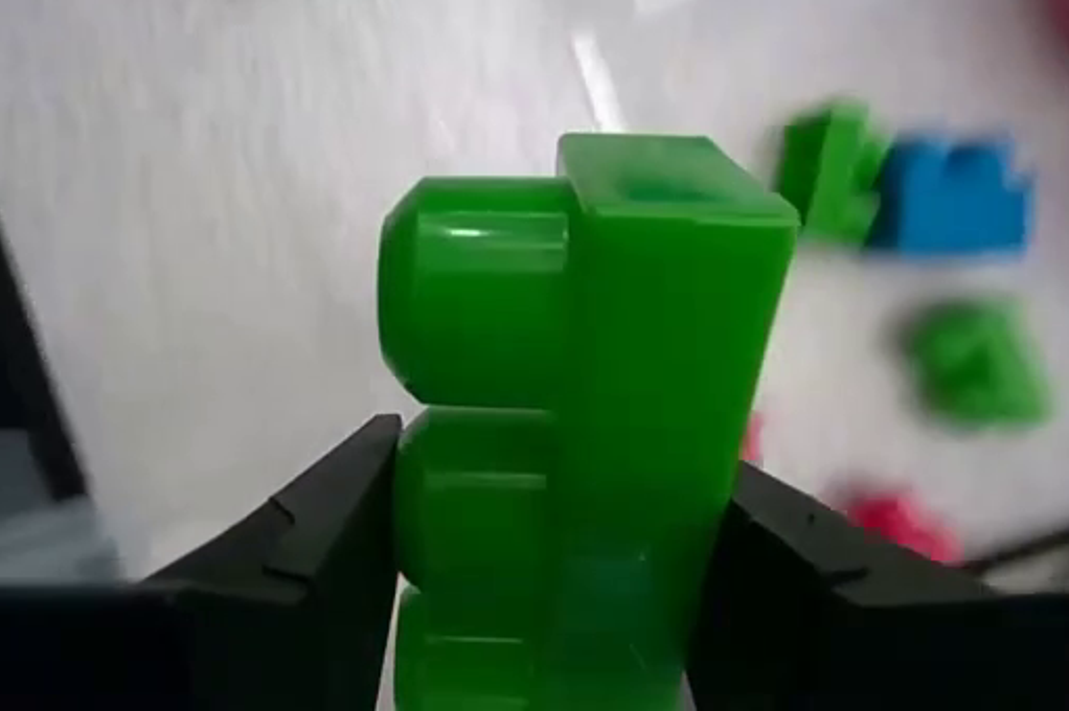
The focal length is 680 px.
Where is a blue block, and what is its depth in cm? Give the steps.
Location: (952, 195)
Edge pixels: (881, 196), (1029, 200)
Size in the image = sqrt((1029 - 881)^2 + (200 - 196)^2) = 148 px
Real size: about 6.9 cm
Depth = focal length * real size / size in the image = 680 * 6.9 / 148 = 31.7 cm
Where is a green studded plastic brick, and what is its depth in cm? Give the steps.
Location: (835, 149)
Edge pixels: (819, 237), (843, 101)
Size in the image = sqrt((843 - 819)^2 + (237 - 101)^2) = 138 px
Real size: about 6.3 cm
Depth = focal length * real size / size in the image = 680 * 6.3 / 138 = 31.0 cm
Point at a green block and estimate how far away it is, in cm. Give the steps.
Location: (971, 352)
Edge pixels: (957, 302), (995, 424)
Size in the image = sqrt((995 - 957)^2 + (424 - 302)^2) = 128 px
Real size: about 6.2 cm
Depth = focal length * real size / size in the image = 680 * 6.2 / 128 = 32.9 cm
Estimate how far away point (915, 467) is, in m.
0.353
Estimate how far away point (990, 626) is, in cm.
4.4
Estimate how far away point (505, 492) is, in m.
0.080
